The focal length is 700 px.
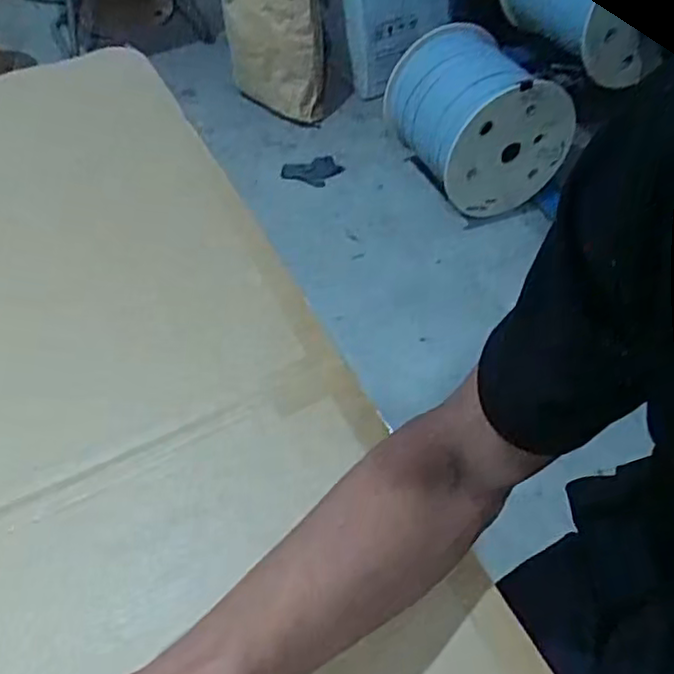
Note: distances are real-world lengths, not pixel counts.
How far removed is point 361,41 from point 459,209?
0.658 m

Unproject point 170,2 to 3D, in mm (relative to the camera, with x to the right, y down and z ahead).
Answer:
(-532, -1069, 2247)

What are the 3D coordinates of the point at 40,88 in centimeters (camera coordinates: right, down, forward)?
(-37.9, -31.8, 89.9)

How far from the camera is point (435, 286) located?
1.626 m

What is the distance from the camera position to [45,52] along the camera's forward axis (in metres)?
2.410

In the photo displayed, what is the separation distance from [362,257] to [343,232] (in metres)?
0.088

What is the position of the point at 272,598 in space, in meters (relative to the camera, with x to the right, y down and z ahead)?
(-0.033, 0.135, 0.363)

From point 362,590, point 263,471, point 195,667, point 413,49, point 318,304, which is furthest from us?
point 413,49

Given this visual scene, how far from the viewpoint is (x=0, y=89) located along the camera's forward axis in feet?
2.942

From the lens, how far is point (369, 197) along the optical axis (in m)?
1.832

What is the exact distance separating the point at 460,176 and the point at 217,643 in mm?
1449

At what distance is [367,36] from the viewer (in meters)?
2.023

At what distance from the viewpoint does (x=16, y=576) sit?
48.7 centimetres

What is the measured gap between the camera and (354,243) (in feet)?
5.538

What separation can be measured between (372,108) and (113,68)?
129.6 centimetres

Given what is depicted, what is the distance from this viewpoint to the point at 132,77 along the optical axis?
90.5 centimetres

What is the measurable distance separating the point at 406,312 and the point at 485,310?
17.4 cm

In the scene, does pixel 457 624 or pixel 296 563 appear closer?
pixel 296 563

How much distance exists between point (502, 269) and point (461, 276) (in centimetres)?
9.4

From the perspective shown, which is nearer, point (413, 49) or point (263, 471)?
point (263, 471)

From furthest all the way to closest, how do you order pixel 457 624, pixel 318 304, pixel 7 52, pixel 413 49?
pixel 7 52 > pixel 413 49 > pixel 318 304 > pixel 457 624

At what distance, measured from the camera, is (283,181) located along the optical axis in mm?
1876

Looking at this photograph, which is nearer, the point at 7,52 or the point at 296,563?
the point at 296,563
